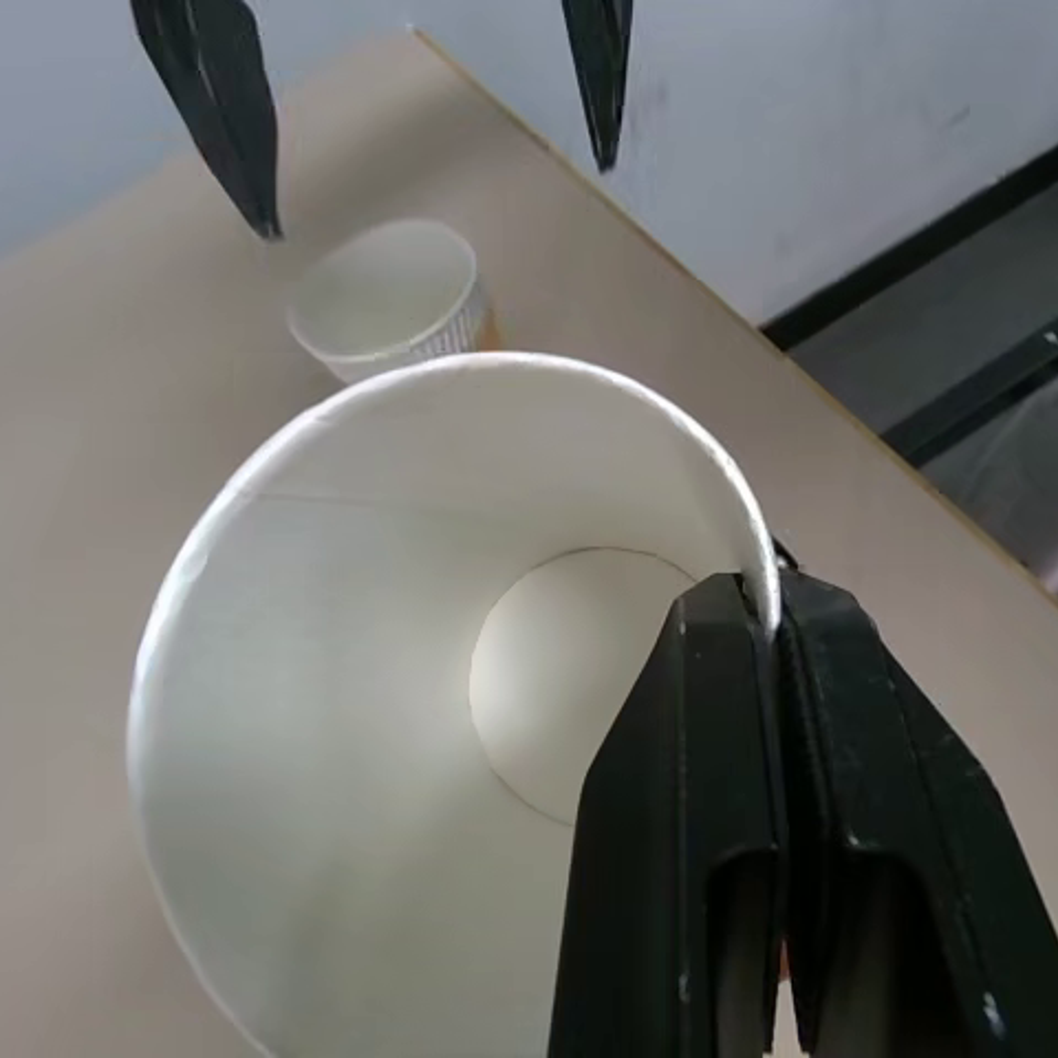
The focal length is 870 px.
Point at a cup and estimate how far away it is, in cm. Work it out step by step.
Position in the image: (395, 298)
Edge pixels: (287, 323), (478, 275)
Apparent size = sqrt((478 - 287)**2 + (323 - 275)**2) = 197 px
True size ~ 7.5 cm
Distance = focal length * true size / apparent size = 870 * 7.5 / 197 = 33.1 cm
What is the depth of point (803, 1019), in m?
0.069
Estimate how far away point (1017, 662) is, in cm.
28.3
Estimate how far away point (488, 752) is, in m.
0.155
